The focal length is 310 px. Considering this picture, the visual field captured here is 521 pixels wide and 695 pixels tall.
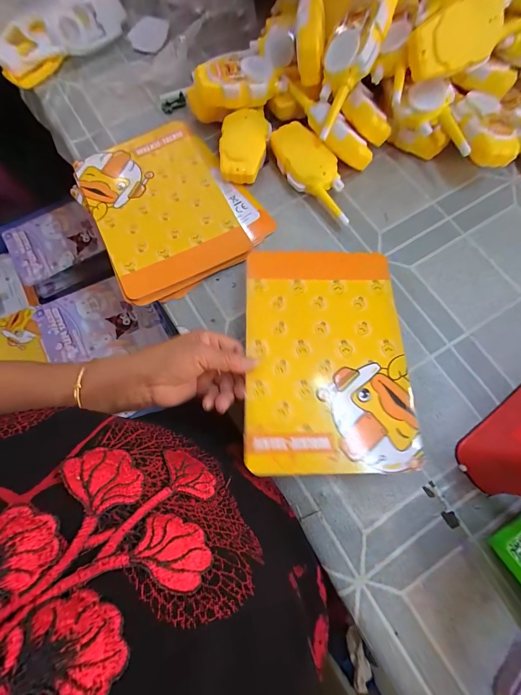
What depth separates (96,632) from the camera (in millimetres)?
129

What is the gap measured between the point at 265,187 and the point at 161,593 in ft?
1.506

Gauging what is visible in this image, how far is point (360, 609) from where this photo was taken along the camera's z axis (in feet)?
0.960

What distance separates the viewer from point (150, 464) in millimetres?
217

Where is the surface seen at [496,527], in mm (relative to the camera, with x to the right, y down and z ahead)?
(240, 183, 311)

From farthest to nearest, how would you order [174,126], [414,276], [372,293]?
1. [174,126]
2. [414,276]
3. [372,293]

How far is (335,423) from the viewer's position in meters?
0.298

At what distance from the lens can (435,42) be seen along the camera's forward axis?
0.336m

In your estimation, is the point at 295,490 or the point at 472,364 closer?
the point at 295,490

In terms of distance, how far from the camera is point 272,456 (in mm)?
287

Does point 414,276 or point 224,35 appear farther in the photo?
point 224,35

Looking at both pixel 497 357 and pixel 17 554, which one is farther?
pixel 497 357

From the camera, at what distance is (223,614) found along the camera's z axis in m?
0.158

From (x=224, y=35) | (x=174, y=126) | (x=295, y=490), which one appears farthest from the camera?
(x=224, y=35)

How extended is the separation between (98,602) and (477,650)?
0.354m

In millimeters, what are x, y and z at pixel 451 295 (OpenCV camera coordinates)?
(241, -66, 385)

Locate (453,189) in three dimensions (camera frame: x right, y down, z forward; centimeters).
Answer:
(26.9, -22.1, 42.6)

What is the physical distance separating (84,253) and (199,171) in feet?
1.532

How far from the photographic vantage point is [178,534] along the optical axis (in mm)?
184

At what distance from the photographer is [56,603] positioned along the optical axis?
131mm

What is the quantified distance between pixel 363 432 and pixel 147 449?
0.649 ft

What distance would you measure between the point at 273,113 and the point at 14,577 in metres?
0.554

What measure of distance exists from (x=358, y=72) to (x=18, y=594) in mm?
544
